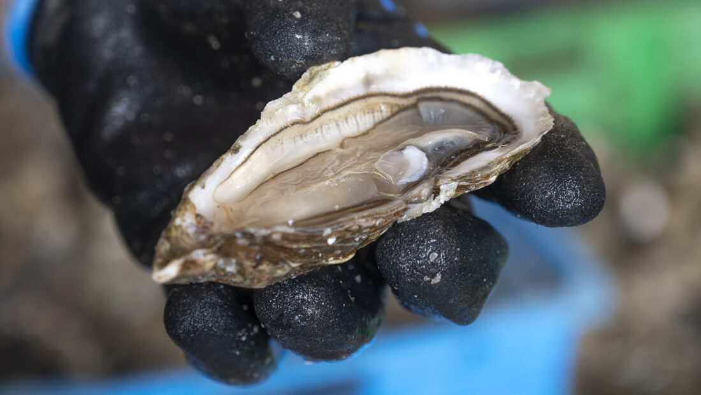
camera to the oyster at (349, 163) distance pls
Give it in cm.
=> 18.1
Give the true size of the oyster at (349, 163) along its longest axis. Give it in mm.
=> 90
